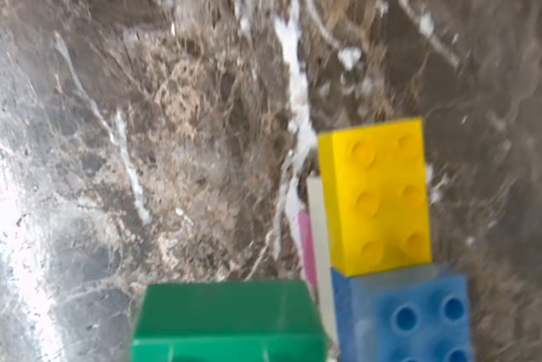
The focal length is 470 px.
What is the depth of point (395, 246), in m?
0.163
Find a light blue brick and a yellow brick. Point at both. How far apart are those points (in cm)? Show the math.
Light blue brick: at (409, 311), depth ≈ 14.6 cm
Yellow brick: at (372, 161), depth ≈ 16.0 cm
Difference across the image ≈ 4.6 cm
Depth difference = 16.0 - 14.6 = 1.4 cm
Straight-line distance = sqrt(difference across the image^2 + depth difference^2) = sqrt(4.6^2 + 1.4^2) = 4.8 cm
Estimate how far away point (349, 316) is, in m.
0.168
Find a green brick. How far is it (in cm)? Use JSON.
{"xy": [229, 342], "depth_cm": 7.5}
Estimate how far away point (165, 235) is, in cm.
21.0
